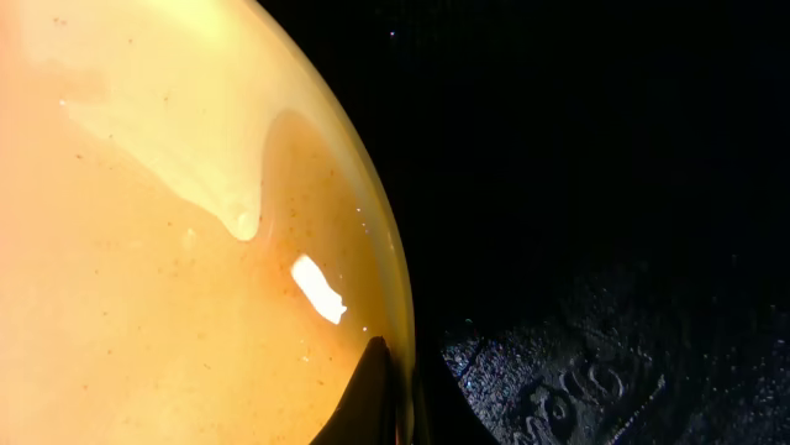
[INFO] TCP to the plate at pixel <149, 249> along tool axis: 1.5 cm
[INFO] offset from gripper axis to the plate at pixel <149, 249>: 6.0 cm left, 2.3 cm up
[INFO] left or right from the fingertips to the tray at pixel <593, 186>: right
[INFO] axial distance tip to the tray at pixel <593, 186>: 1.0 cm
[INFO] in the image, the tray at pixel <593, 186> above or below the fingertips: above
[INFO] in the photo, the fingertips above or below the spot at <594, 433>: above
